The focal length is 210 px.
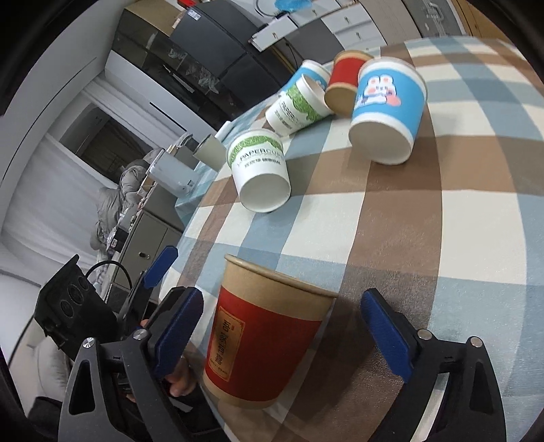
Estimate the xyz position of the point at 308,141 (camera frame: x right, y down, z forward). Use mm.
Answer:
(38, -125, 262)

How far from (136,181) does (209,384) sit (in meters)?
1.974

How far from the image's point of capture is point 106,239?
151.9cm

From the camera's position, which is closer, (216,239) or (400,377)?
(400,377)

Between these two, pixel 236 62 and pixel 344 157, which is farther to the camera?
pixel 236 62

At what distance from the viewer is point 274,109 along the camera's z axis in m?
0.272

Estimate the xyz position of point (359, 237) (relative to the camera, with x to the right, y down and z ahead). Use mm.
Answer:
(61, 3, 152)

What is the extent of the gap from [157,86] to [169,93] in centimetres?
24.0

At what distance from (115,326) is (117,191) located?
2.096 meters

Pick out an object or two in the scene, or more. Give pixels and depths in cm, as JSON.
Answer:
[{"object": "cup", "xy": [262, 337], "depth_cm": 9.4}]

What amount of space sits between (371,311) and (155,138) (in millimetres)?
3606

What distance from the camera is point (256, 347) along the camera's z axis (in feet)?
0.308

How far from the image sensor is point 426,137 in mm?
145

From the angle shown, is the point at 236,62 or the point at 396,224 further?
the point at 236,62

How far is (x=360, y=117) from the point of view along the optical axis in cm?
13.3

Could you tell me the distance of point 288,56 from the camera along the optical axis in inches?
63.77

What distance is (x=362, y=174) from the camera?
17.8 cm

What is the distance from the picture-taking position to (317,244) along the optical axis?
0.175m
